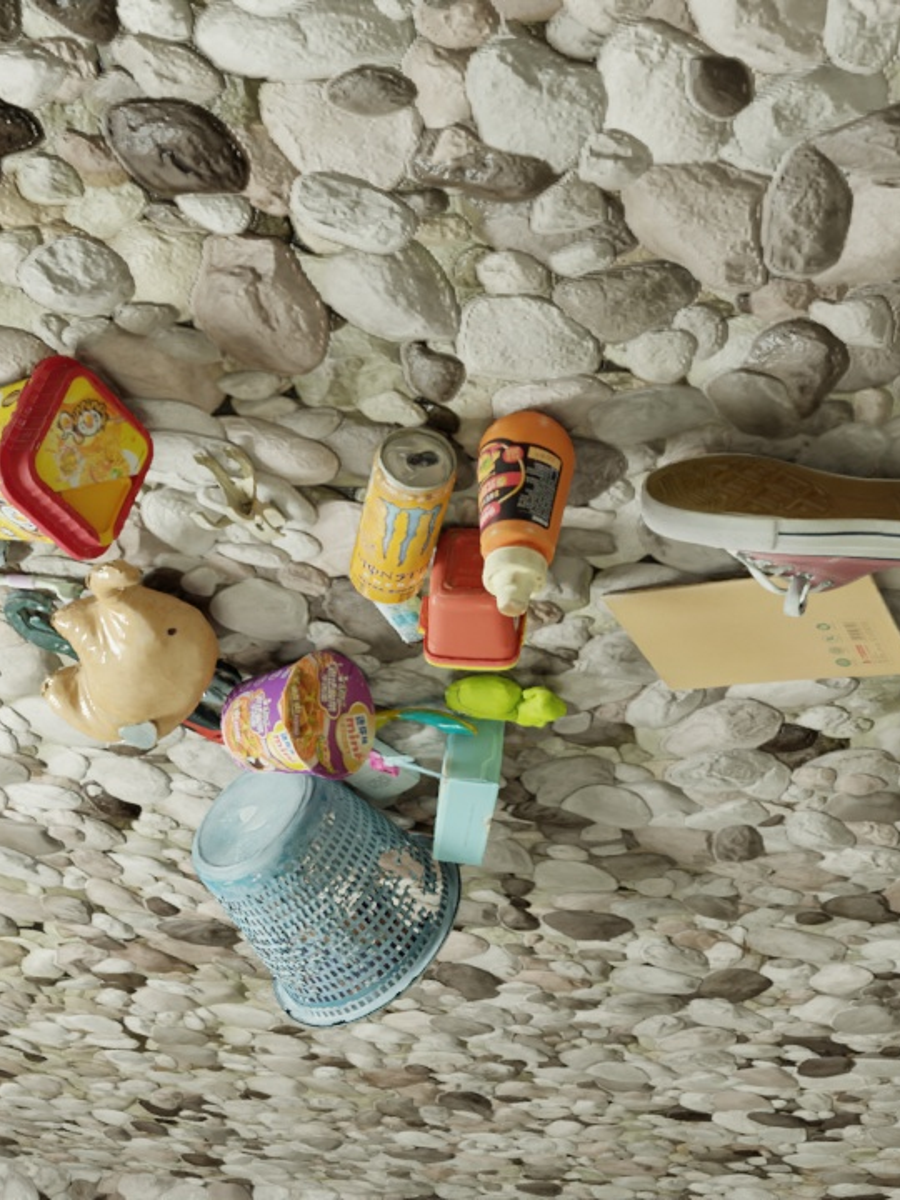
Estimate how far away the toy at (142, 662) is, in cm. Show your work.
Endpoints: (54, 614), (195, 708)
Real size: about 14.0 cm
Apparent size = sqrt((195 - 54)^2 + (708 - 614)^2) = 169 px
Focal length: about 1530 px
Depth = focal length * real size / apparent size = 1530 * 14.0 / 169 = 126.7 cm
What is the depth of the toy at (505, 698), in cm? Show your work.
Endpoints: (445, 690), (567, 710)
Real size: about 10.6 cm
Apparent size = sqrt((567 - 445)^2 + (710 - 690)^2) = 124 px
Depth = focal length * real size / apparent size = 1530 * 10.6 / 124 = 130.8 cm
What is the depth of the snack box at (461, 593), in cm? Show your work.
Endpoints: (473, 527), (473, 671)
Real size: about 10.8 cm
Apparent size = 671 - 527 = 144 px
Depth = focal length * real size / apparent size = 1530 * 10.8 / 144 = 114.8 cm
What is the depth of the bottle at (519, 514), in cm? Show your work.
Endpoints: (524, 410), (524, 614)
Real size: about 13.4 cm
Apparent size = 614 - 410 = 204 px
Depth = focal length * real size / apparent size = 1530 * 13.4 / 204 = 100.5 cm
